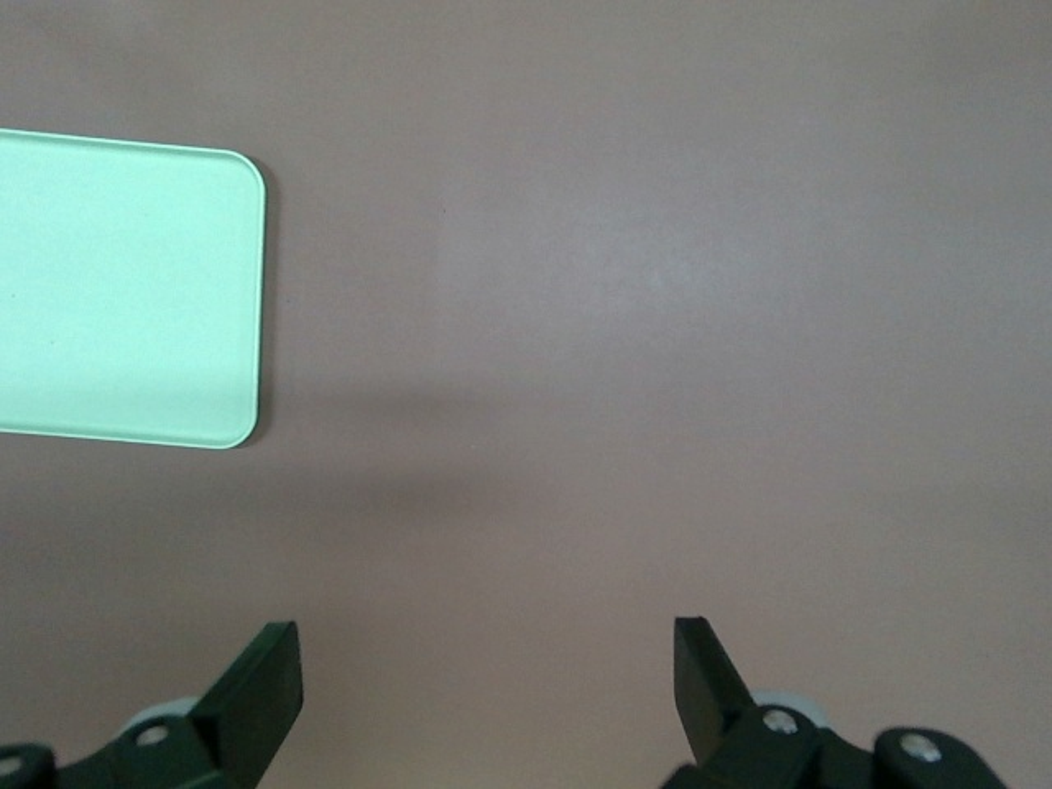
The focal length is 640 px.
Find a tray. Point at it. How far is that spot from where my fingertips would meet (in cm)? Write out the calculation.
Where the fingertips would meet: pixel (488, 628), depth: about 16.4 cm
Tray: pixel (133, 239), depth: about 56.3 cm
Ahead = object depth - fingertip depth = 56.3 - 16.4 = 39.9 cm
Right of the fingertips: about -34.3 cm
Down from the fingertips: about -20.1 cm
Straight-line distance = sqrt(ahead^2 + right^2 + down^2) = sqrt(39.9^2 + (-34.3)^2 + (-20.1)^2) = 56.3 cm
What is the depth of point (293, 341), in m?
0.581
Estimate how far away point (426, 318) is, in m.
0.579
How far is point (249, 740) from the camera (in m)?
0.121
